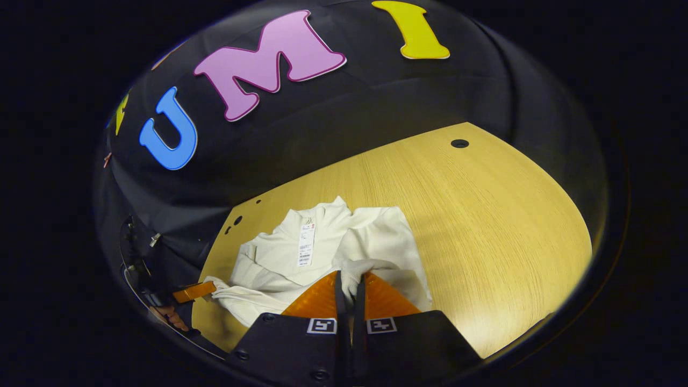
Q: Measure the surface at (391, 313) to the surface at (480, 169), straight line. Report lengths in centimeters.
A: 38.1 cm
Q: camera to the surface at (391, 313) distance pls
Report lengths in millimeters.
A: 72 mm
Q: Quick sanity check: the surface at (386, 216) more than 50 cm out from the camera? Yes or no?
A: no
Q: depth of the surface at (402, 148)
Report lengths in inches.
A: 19.6 in
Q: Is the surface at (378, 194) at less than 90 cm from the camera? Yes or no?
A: yes
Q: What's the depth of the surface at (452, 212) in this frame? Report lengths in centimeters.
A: 26.3 cm
